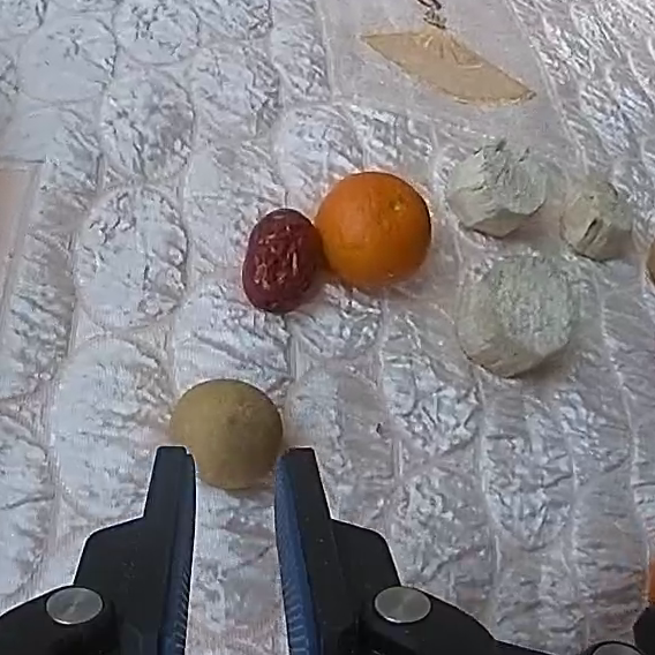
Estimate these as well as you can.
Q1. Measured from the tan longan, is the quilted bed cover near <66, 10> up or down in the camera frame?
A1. up

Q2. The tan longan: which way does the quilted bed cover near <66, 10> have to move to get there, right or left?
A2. right

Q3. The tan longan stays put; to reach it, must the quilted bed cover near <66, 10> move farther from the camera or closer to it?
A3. closer

